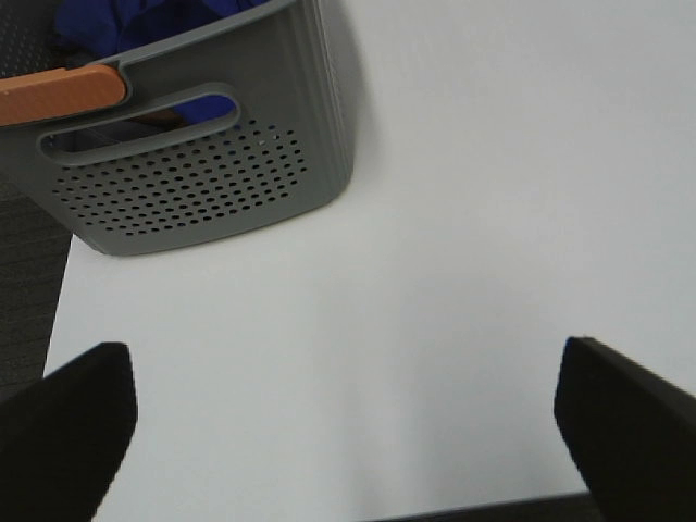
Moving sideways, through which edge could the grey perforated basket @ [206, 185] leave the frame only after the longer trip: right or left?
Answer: right
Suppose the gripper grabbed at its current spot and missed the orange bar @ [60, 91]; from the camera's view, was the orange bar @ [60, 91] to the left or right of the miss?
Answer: left
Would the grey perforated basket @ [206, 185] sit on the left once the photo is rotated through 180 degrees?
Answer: no
